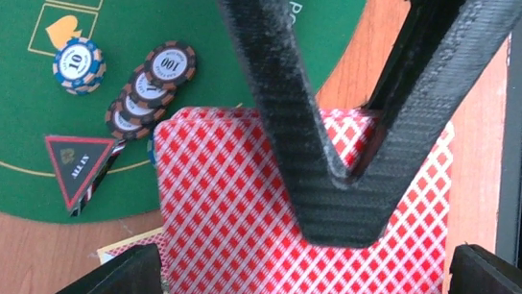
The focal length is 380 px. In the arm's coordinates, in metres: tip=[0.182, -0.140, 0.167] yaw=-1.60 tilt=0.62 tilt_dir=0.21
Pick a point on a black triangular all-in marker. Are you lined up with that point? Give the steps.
Black triangular all-in marker: at (82, 160)
Where the gripper would land if lowered vertically: (306, 269)
Error right in the picture ≈ -0.192 m
Error up in the picture ≈ 0.043 m
Picture right, in the arm's axes = (cos(yaw), sin(yaw)) = (cos(-1.60), sin(-1.60)) = (-0.029, -1.000)
Picture up, in the arm's axes = (-sin(yaw), cos(yaw)) = (1.000, -0.029)
Move = error right × picture right + error up × picture up = -0.192 × (-0.029, -1.000) + 0.043 × (1.000, -0.029) = (0.049, 0.191) m
Goal = tip + move = (0.182, -0.140) + (0.049, 0.191) = (0.231, 0.051) m
Distance to move = √(0.049² + 0.191²) = 0.197 m
Lined up (within 0.02 m)? 0.197 ≥ 0.02, so no
